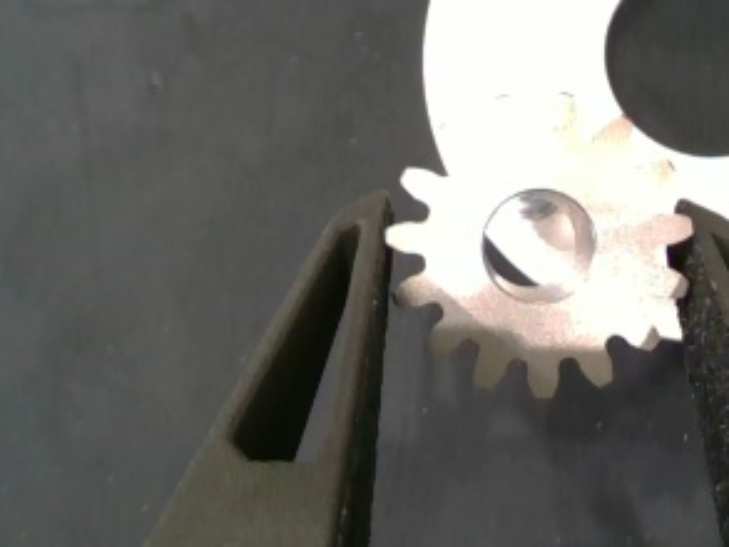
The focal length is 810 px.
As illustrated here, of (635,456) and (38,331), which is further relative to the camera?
(38,331)

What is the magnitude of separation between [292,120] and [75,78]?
2.38 inches

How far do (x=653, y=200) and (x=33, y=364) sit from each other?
17.5cm

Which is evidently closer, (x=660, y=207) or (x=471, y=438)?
(x=660, y=207)

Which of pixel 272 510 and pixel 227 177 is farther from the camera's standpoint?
pixel 227 177

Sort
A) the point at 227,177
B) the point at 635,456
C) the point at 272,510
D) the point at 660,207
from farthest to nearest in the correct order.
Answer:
the point at 227,177
the point at 635,456
the point at 660,207
the point at 272,510

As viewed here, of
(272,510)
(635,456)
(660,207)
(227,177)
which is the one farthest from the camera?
(227,177)

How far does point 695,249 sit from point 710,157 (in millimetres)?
97

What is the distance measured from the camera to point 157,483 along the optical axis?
21.4cm

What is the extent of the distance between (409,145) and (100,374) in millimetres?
99

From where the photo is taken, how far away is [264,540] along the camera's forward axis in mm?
71

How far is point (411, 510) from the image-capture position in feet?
0.67

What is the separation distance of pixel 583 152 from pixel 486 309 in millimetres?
24

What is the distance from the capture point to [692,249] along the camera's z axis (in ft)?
0.34

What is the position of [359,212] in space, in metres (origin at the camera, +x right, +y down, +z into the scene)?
(0.000, -0.009, 0.116)

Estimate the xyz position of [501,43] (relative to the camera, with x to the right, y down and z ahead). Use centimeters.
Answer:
(3.5, -5.8, 19.8)

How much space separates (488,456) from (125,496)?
0.09 meters

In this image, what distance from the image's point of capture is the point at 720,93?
19.4 centimetres

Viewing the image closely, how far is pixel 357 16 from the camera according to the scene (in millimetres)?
212

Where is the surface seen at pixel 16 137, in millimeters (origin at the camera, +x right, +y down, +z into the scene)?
(-92, -37, 227)

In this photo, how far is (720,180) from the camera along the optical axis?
0.612 ft

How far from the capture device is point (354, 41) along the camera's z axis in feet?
0.69

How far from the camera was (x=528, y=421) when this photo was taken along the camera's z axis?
199 millimetres
